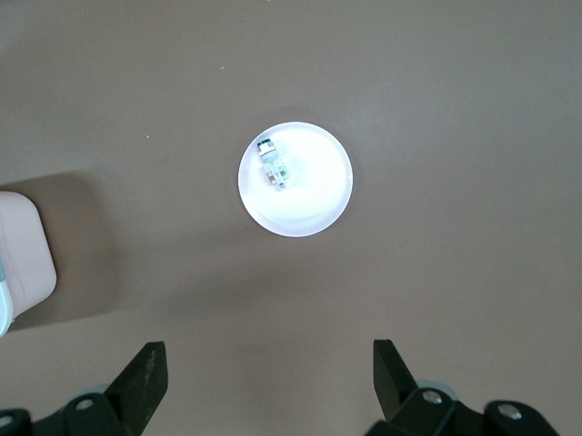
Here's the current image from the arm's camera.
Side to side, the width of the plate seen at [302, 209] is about 18.4 centimetres.
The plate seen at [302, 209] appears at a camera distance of 58.7 centimetres.
